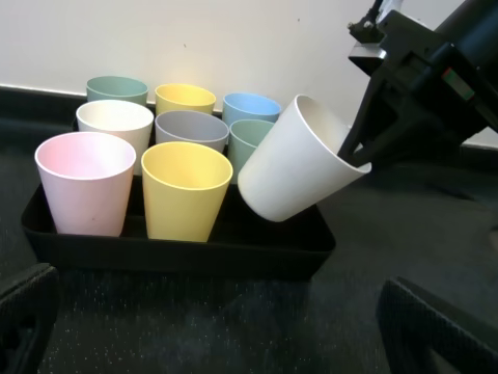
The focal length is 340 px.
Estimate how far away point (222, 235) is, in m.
0.34
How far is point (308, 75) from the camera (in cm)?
47.0
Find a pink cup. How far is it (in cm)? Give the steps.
Position in the image: (85, 182)
Opposite edges: (41, 181), (130, 185)
Size in pixels = √((130 - 41)² + (185 - 181)²) = 89 px
Physical size ≈ 6.4 cm
Distance from the camera = focal length × physical size / size in pixels = 340 × 6.4 / 89 = 24.4 cm
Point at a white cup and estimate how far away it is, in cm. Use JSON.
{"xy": [301, 157], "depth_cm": 22.2}
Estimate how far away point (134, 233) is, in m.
0.32
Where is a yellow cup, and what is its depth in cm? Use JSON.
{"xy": [186, 189], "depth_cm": 24.1}
